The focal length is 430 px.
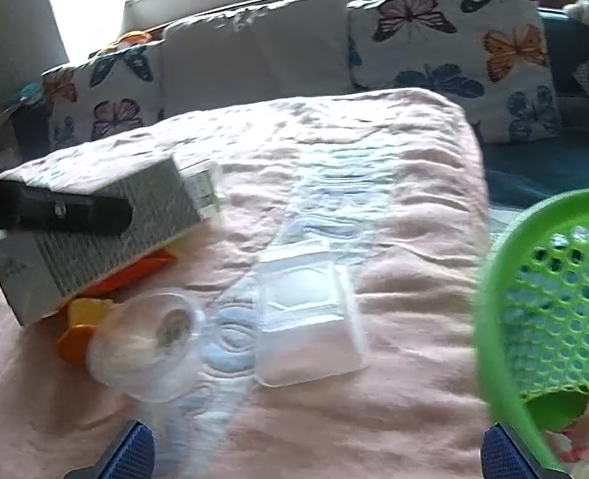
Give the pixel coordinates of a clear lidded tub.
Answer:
[308, 318]

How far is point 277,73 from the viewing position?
113.8 centimetres

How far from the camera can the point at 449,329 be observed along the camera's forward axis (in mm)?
205

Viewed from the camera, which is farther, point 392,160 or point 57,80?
point 57,80

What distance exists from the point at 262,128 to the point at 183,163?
10.5cm

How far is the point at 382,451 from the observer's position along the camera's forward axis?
162 millimetres

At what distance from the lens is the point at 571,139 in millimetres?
1013

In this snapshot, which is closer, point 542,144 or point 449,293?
point 449,293

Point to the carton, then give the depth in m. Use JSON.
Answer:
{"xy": [99, 235], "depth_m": 0.187}

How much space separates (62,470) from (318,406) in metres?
0.145

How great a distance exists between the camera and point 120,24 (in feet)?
6.042

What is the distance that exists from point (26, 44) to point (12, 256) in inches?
73.27

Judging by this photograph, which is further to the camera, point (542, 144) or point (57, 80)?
point (57, 80)

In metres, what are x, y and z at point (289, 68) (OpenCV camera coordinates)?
(-0.019, -0.478, 1.128)

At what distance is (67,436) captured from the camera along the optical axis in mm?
200

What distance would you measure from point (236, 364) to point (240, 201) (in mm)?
176

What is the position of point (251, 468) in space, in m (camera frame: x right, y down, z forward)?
(-0.020, 0.100, 0.169)

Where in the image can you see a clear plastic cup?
(148,346)

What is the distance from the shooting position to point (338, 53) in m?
1.100

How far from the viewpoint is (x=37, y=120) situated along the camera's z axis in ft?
4.767
